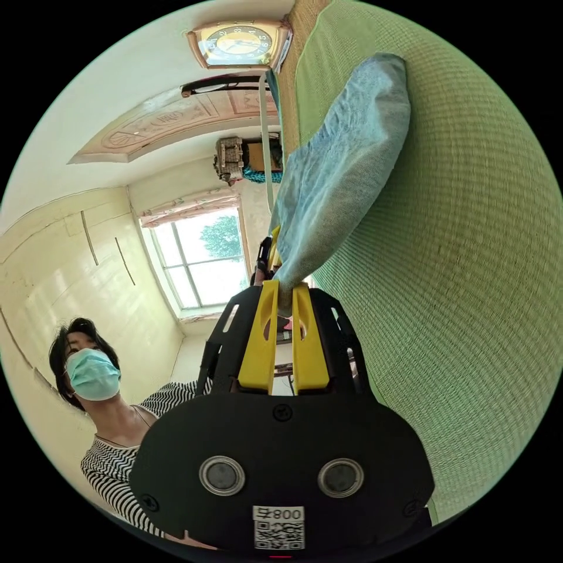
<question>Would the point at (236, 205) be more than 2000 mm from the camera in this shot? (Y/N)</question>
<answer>Y</answer>
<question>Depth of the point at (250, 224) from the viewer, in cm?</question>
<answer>Depth: 332.3 cm.</answer>
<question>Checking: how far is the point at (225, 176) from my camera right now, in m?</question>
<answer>Its depth is about 2.008 m.</answer>
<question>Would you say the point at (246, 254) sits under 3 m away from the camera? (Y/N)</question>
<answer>N</answer>
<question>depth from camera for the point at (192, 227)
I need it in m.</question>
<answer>3.313 m from the camera.</answer>
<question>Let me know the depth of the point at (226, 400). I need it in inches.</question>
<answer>The depth is 1.9 in.</answer>
